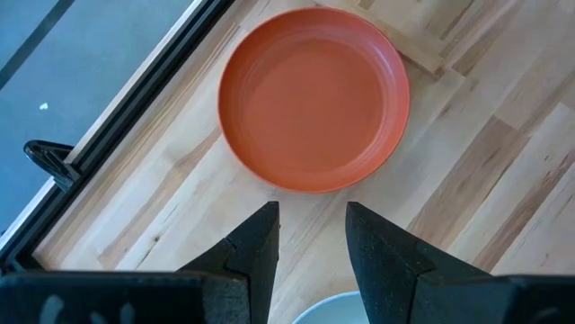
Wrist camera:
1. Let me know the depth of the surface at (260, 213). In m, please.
0.092 m
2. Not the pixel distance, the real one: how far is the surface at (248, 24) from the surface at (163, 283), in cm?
37.1 cm
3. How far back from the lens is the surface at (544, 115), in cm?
30.2 cm
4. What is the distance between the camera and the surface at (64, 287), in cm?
3.5 cm
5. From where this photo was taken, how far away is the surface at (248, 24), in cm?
35.4 cm
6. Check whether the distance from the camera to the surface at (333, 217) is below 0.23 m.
nope
